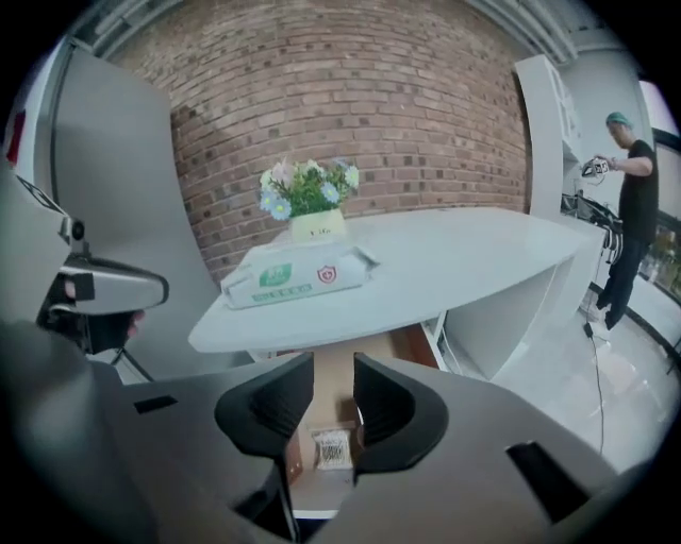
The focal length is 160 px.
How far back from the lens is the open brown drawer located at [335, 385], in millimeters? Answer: 306
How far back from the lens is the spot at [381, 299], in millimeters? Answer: 165
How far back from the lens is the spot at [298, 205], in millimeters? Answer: 275
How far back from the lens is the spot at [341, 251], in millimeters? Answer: 166
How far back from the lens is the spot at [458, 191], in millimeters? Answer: 670
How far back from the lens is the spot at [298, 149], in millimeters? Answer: 528
